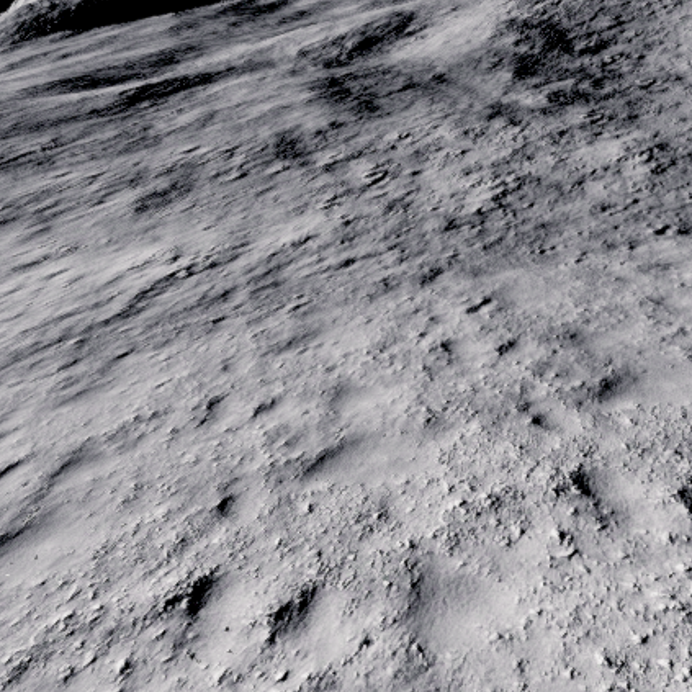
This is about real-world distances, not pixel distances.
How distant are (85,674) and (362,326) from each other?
7.67 meters

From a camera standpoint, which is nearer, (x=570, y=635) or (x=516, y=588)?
(x=570, y=635)

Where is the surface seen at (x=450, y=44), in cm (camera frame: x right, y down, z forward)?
(925, -2575, 4918)

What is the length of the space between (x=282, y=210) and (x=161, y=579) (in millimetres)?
17647

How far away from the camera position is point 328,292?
13.0 meters

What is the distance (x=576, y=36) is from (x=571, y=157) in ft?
94.4

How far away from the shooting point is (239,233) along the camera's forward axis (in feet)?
63.6

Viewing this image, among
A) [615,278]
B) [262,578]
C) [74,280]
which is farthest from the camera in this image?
[74,280]

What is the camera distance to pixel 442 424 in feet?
22.9

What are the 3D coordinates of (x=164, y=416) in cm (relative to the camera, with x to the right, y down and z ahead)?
(-297, 120, 862)

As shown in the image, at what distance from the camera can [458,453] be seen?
6.29m

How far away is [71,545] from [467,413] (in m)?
5.23

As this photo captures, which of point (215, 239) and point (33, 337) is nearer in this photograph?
point (33, 337)

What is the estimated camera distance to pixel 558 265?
40.6 ft

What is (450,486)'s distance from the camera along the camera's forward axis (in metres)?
5.73

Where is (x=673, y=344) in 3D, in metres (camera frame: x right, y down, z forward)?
(5.15, 0.01, 8.11)

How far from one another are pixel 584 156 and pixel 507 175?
3.50 meters

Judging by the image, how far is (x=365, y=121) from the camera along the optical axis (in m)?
32.3

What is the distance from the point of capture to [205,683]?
399 centimetres

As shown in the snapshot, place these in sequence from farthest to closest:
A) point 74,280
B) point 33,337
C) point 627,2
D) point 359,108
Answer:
1. point 627,2
2. point 359,108
3. point 74,280
4. point 33,337

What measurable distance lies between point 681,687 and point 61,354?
42.1 ft

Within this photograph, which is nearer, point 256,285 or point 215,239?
point 256,285

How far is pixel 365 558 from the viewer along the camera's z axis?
16.2 ft
